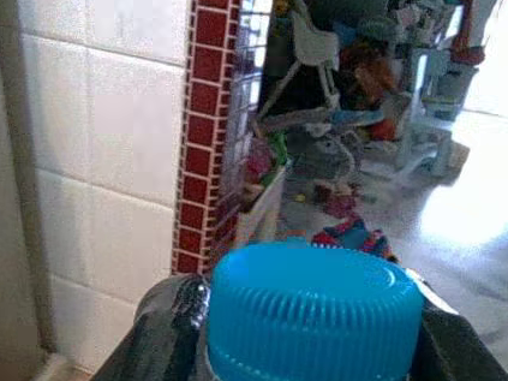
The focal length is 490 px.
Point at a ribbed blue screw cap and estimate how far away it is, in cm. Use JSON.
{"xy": [314, 327], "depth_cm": 6.0}
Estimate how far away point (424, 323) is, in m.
0.072
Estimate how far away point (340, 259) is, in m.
0.074
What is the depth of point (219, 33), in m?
0.651
